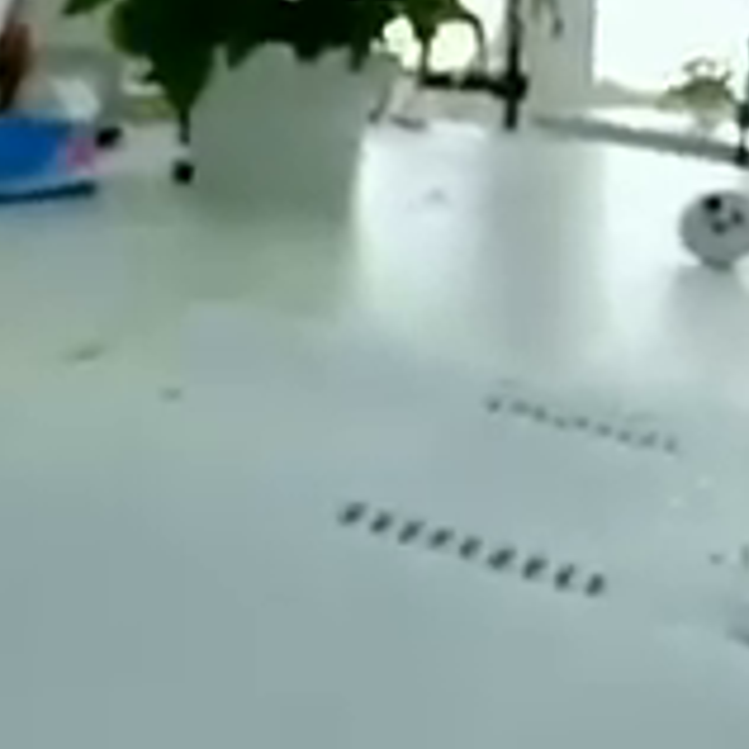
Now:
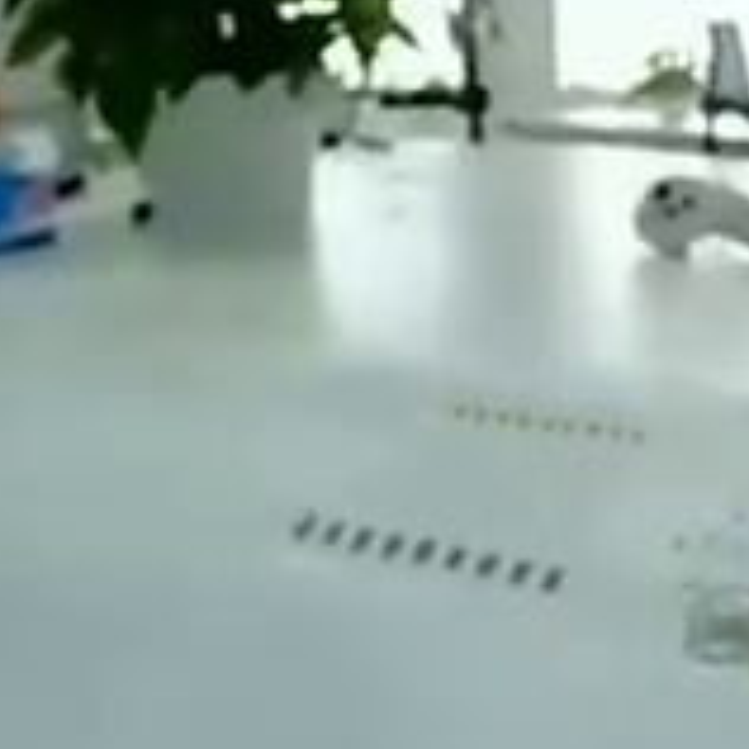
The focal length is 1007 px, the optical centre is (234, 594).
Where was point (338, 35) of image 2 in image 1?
[399, 14]
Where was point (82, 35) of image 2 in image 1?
out of view
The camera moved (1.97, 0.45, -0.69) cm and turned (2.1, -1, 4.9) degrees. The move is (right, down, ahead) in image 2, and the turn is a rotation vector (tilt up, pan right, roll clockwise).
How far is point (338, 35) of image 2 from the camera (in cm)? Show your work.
Same point in image 1: (399, 14)
Lens distortion: too large to triangulate
Depth by eye ≈ 67.7 cm
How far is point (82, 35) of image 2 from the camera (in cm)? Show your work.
Same point in image 1: out of view, so can't triangulate
Depth by eye ≈ 64.8 cm
